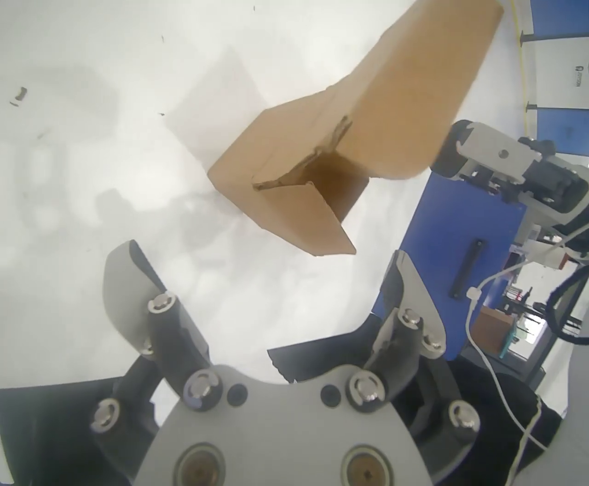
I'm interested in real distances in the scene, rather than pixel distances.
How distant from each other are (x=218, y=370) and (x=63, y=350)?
19.1 centimetres

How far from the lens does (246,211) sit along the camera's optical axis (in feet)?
0.640

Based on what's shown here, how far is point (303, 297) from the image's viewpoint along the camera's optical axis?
1.040 ft

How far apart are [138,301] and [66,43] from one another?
159 mm

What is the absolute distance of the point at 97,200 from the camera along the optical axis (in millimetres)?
145

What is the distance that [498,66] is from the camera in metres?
1.912

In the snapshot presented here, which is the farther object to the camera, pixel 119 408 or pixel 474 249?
pixel 474 249

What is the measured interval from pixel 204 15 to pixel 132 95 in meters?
0.077

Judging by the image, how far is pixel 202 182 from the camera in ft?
0.600

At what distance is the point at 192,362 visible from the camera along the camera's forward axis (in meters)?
0.063

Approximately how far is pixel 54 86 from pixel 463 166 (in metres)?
0.338

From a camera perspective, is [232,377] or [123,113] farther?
[123,113]

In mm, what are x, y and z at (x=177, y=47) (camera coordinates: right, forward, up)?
(-74, 142, 134)

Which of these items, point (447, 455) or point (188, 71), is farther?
point (188, 71)

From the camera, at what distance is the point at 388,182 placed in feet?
1.124

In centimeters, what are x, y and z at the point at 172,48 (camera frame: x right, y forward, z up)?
(-7.7, 14.0, 13.2)

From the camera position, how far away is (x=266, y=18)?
0.167m
